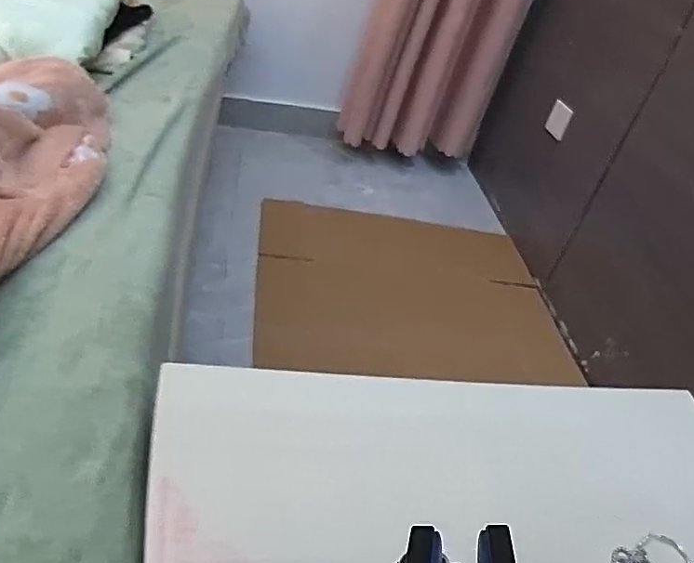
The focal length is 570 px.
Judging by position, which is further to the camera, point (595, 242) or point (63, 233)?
point (595, 242)

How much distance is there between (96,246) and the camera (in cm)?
44.7

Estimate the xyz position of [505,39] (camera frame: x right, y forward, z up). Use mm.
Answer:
(421, 1525, 723)

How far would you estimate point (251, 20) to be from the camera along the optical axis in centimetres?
155.2

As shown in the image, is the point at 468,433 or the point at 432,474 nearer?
the point at 432,474

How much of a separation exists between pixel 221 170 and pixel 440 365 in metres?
0.823

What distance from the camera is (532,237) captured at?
142.3cm

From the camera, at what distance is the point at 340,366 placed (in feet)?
3.329

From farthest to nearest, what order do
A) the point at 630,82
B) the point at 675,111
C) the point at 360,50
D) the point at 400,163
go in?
the point at 400,163, the point at 360,50, the point at 630,82, the point at 675,111

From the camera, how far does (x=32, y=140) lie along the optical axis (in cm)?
50.6

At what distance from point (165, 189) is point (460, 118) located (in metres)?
1.307

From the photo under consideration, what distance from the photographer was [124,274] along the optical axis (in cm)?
43.1

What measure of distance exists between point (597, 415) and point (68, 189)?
0.486 meters

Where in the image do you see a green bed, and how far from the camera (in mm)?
(79, 399), 323 mm

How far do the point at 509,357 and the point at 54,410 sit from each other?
97.2 centimetres

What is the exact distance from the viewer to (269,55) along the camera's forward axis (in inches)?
64.20

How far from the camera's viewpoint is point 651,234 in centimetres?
98.2

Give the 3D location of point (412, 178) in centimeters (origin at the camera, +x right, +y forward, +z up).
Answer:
(18.9, 171.0, 31.2)
